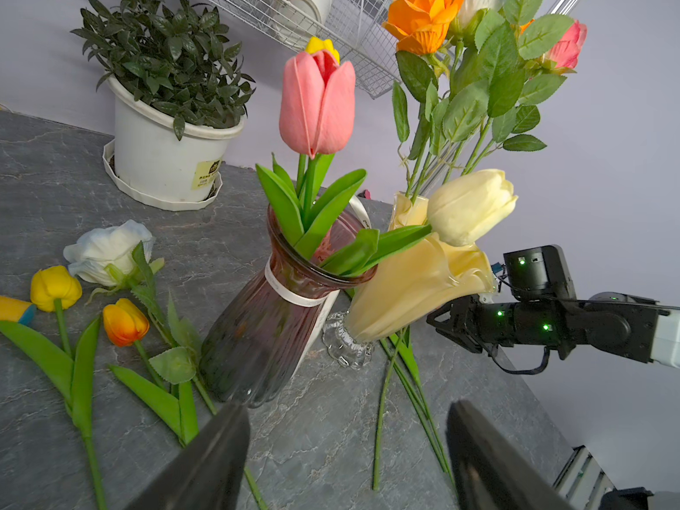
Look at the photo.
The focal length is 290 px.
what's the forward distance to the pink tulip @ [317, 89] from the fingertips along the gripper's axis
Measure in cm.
9.2 centimeters
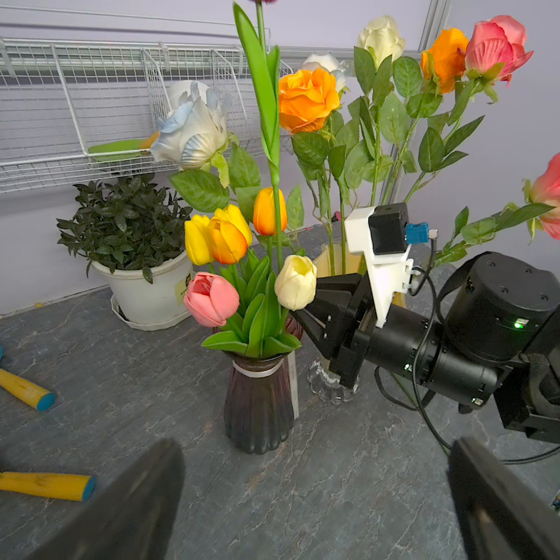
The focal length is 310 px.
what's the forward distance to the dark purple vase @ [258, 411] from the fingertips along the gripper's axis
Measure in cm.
21.4 centimeters
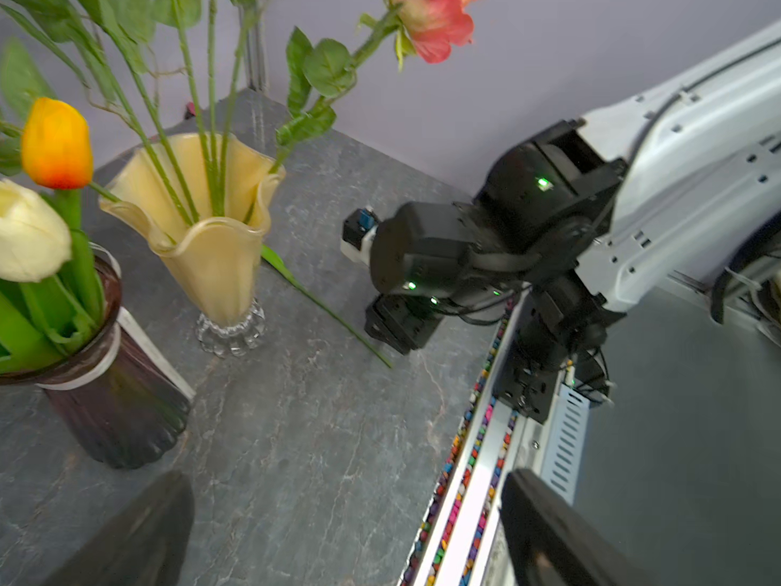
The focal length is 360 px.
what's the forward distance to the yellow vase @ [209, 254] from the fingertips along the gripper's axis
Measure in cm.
21.6 centimeters
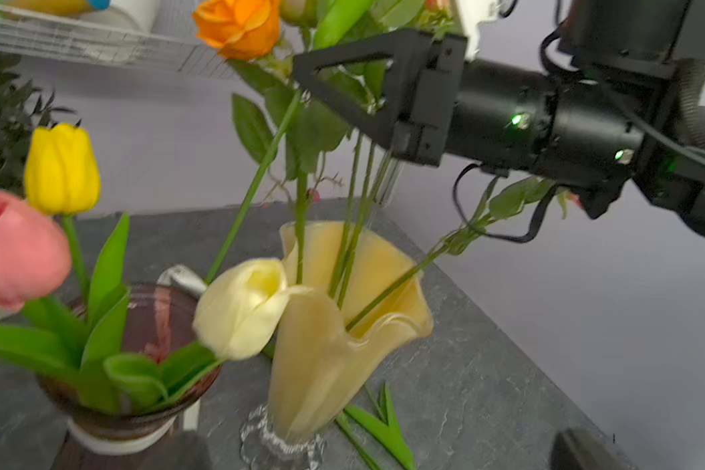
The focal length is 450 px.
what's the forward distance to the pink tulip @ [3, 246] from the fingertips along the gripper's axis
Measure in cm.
7.8 centimeters
